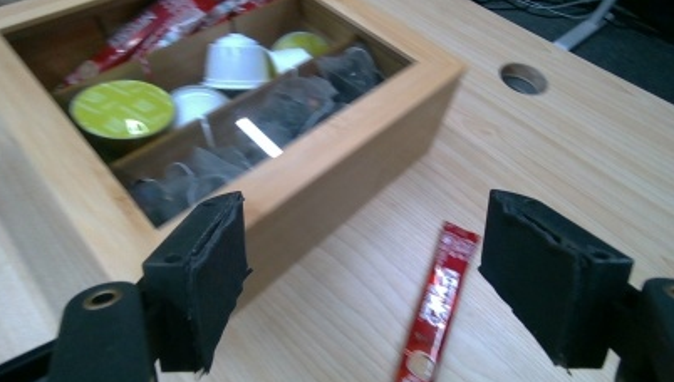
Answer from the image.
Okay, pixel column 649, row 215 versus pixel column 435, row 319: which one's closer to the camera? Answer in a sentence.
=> Pixel column 435, row 319 is nearer.
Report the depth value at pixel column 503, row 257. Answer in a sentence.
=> It's 3.4 in away.
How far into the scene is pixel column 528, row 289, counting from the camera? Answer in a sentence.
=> The camera is 3.1 in from pixel column 528, row 289.
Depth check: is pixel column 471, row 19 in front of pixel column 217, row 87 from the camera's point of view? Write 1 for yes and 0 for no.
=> 0
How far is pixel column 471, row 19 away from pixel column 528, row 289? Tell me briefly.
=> About 16.9 in.
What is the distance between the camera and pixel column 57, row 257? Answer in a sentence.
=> It's 9.0 in away.
